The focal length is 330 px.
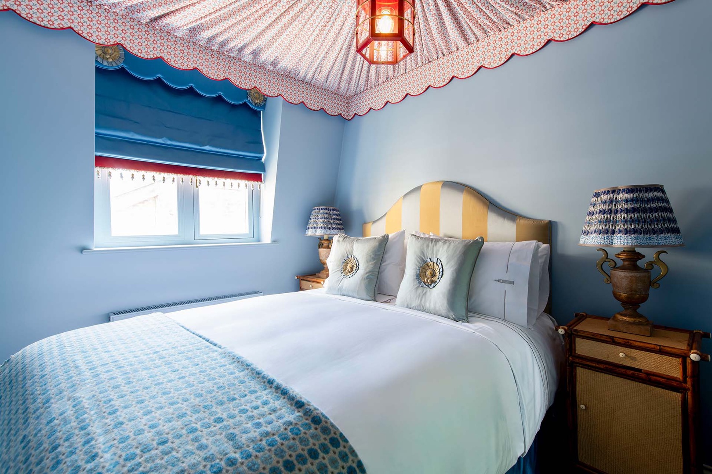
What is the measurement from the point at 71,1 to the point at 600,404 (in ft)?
11.2

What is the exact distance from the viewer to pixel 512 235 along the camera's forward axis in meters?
2.05

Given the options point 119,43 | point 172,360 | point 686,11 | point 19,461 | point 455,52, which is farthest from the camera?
point 455,52

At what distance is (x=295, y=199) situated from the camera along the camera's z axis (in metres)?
3.20

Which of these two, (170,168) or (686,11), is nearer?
(686,11)

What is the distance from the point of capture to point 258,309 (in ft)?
5.96

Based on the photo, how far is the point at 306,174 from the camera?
3225mm

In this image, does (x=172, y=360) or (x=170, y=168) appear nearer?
(x=172, y=360)

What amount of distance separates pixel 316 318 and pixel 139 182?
2020mm

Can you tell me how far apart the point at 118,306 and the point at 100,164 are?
1014 mm

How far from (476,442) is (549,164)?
1667mm

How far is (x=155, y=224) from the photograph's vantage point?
272 centimetres

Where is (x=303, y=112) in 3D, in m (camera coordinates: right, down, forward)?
(-0.49, -1.17, 3.06)

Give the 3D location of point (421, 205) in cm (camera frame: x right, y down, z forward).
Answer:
(50, -25, 253)

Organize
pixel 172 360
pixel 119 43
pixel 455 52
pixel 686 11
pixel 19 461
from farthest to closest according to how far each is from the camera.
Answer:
pixel 455 52
pixel 119 43
pixel 686 11
pixel 172 360
pixel 19 461

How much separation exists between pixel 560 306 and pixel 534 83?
1.40 meters

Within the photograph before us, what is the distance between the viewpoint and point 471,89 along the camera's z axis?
2.38 m

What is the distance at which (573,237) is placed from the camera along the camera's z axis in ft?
6.22

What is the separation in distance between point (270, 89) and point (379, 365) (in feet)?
8.03

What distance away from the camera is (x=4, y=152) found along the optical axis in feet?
6.14

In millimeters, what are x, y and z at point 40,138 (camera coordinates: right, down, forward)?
(-1891, -594, 1973)

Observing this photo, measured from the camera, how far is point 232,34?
85.9 inches

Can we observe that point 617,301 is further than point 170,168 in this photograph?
No
